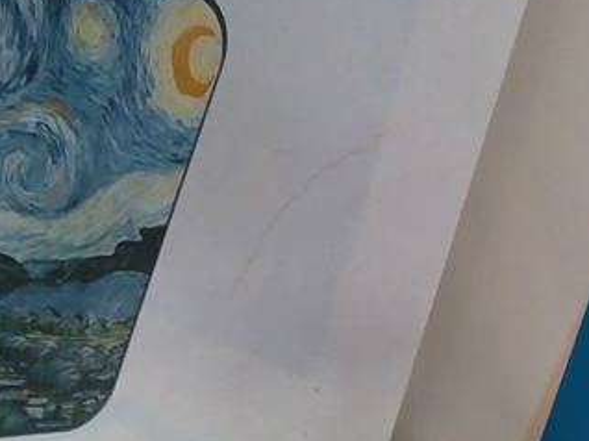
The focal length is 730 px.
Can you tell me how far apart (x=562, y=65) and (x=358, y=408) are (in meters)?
0.367

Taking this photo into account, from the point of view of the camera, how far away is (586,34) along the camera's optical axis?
667 millimetres

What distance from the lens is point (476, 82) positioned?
60.2 centimetres

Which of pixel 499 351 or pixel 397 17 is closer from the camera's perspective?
pixel 397 17

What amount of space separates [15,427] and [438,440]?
0.577 meters

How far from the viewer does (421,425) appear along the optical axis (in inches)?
27.91

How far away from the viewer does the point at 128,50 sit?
0.191 meters

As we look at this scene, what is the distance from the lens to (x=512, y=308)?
67.5 cm

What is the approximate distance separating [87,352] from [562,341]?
54.4 cm

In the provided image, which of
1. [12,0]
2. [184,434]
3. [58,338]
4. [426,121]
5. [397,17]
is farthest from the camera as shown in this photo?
[426,121]

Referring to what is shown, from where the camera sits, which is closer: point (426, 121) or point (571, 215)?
point (426, 121)

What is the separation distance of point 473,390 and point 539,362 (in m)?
0.071

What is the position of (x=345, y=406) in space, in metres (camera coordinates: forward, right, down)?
(0.560, 0.040, 0.146)

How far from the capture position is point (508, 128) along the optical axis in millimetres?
690

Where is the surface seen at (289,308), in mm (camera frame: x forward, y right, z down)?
(448, -2, 55)

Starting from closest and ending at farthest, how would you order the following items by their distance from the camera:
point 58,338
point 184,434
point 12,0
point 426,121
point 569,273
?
point 12,0 → point 58,338 → point 184,434 → point 426,121 → point 569,273

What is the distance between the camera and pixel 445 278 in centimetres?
70.7

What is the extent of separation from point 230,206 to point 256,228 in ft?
0.094

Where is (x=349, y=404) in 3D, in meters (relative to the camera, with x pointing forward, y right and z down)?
(0.566, 0.044, 0.146)

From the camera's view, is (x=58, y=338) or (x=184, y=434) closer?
(x=58, y=338)

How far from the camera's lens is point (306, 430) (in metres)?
0.514

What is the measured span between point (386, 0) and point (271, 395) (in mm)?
252

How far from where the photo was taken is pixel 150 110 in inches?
7.95
